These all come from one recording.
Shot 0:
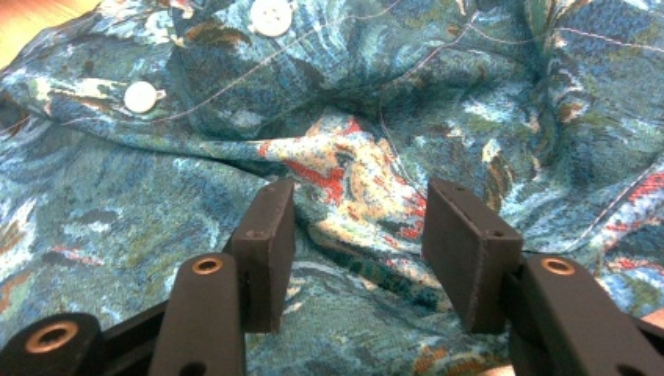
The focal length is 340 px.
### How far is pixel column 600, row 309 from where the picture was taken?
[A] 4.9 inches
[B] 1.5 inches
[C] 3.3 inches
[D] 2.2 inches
D

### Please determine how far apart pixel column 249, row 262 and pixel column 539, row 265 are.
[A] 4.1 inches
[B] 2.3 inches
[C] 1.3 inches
B

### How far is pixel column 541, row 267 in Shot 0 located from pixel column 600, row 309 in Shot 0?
0.5 inches

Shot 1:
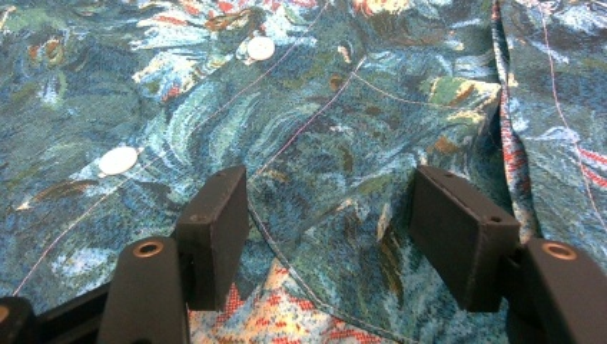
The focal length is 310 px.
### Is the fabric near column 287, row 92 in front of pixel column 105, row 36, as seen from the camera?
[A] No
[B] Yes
B

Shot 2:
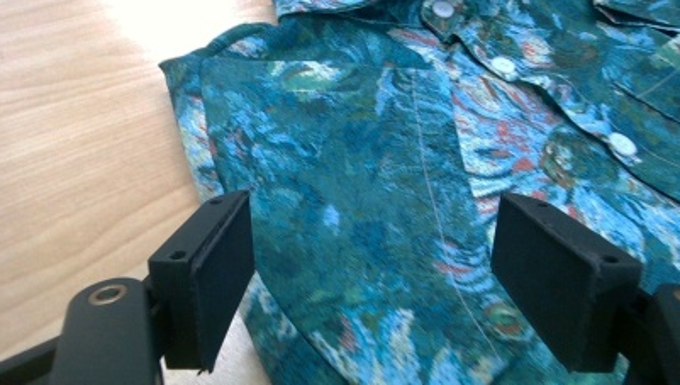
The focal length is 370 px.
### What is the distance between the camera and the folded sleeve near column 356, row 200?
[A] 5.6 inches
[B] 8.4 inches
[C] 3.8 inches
A

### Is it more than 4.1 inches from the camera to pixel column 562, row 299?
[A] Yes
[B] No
B

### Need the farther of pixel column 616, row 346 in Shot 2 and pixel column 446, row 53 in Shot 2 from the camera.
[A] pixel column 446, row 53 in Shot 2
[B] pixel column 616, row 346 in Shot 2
A

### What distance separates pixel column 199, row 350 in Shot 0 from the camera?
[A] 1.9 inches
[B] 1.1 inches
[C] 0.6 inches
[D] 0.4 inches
A

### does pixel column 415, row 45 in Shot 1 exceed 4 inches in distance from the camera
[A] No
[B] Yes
B

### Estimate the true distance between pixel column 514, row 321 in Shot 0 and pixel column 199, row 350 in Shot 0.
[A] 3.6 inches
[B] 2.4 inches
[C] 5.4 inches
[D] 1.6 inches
B

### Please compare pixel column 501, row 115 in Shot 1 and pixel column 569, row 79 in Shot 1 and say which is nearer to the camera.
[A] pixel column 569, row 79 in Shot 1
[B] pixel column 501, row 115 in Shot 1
B

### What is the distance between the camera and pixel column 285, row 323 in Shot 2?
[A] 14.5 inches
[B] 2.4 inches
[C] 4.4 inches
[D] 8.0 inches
C

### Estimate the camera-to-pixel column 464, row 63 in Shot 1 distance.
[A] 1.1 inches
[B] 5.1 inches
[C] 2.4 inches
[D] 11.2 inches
B

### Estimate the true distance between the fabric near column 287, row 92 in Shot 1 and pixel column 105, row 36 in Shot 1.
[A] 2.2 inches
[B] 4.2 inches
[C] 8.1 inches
B

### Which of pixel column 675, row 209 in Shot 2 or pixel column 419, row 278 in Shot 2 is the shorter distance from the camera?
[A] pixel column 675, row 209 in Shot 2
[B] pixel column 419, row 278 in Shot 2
B

